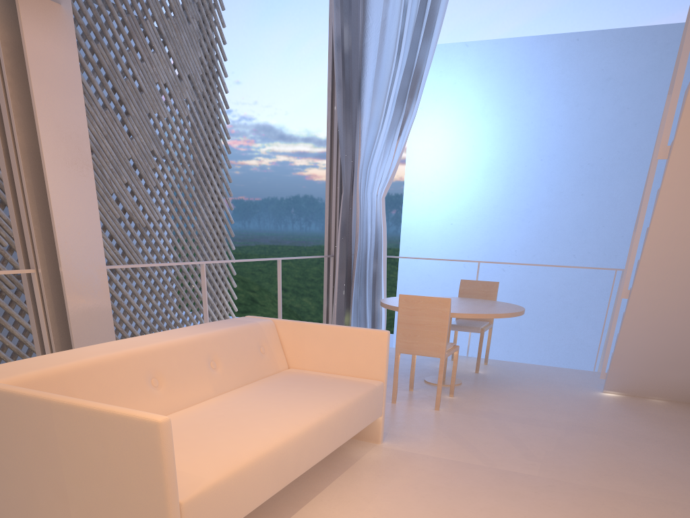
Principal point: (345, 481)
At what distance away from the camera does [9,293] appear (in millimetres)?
3054

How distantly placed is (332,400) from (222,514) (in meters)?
0.54

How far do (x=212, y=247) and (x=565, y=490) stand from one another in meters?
4.40

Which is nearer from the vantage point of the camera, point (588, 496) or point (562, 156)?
point (588, 496)

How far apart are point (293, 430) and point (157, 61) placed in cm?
405

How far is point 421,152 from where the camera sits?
8300 millimetres

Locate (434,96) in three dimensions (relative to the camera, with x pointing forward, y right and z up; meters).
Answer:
(7.97, 1.29, 5.54)

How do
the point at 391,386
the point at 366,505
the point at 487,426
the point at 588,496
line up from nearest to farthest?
the point at 366,505 → the point at 588,496 → the point at 487,426 → the point at 391,386

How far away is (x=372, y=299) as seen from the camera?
3014mm

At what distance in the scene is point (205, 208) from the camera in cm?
472

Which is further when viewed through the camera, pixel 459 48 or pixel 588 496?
pixel 459 48

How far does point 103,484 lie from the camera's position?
0.91m

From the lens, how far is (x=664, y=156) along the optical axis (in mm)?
1397

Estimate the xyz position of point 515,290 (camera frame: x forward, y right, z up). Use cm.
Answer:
(845, 260, 292)

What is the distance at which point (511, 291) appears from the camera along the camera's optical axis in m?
8.48

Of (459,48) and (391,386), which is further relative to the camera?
(459,48)

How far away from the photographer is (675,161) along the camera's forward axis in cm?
134

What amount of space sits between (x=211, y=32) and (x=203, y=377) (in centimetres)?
448

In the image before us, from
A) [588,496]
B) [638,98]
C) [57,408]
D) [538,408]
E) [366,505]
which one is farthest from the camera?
[638,98]

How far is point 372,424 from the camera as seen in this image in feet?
5.69

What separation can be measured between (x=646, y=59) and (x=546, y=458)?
7.97 metres

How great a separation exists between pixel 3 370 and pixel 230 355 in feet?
1.99

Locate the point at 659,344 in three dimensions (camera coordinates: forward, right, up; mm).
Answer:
(2027, 1149, 501)
